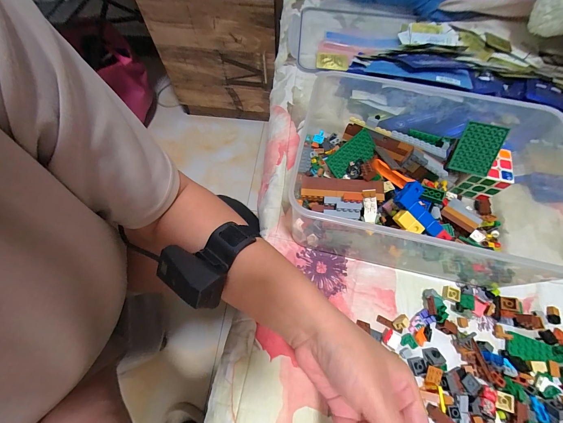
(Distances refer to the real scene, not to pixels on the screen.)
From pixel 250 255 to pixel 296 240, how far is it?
12.8cm

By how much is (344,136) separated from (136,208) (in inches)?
12.21

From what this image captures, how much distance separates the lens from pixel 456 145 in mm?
354

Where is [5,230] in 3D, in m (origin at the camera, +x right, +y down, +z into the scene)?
(-0.185, 0.012, 0.174)

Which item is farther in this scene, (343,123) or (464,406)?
(343,123)

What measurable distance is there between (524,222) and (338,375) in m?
0.390

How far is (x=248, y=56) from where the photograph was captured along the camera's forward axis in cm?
84.8

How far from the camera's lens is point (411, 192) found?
306 mm

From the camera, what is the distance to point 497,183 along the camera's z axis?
1.185ft

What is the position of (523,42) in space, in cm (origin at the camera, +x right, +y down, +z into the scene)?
(52.5, -36.7, 56.6)

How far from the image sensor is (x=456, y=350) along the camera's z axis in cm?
30.9

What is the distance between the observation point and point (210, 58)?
0.867m

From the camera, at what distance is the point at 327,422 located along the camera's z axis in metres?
0.272

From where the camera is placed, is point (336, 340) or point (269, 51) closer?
point (336, 340)

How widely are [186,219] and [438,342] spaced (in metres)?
0.326

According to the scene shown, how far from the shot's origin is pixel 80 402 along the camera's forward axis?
13.14 inches

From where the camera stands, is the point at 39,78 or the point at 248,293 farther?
the point at 248,293

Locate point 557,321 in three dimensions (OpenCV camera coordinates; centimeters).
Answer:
(34.2, 13.6, 32.4)

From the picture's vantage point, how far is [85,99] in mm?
187

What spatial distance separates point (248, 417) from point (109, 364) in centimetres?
27.7

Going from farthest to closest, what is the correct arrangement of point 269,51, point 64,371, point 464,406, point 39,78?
point 269,51, point 464,406, point 64,371, point 39,78

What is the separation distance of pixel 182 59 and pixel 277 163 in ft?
2.323

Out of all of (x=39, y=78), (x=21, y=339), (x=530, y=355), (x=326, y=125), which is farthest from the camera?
(x=326, y=125)
